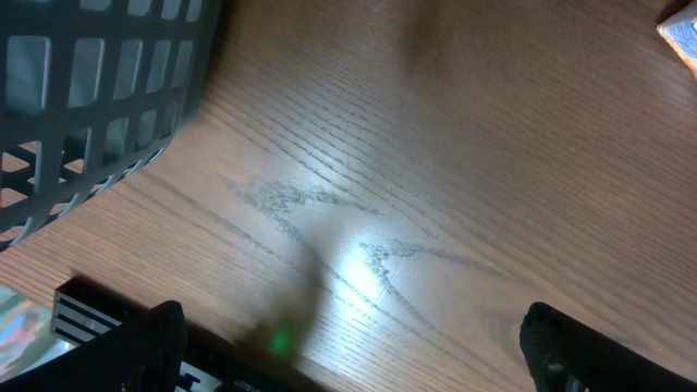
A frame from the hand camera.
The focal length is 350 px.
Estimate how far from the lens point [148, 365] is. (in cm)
8.2 cm

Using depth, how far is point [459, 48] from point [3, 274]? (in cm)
46.7 cm

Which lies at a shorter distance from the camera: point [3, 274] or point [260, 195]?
Point [260, 195]

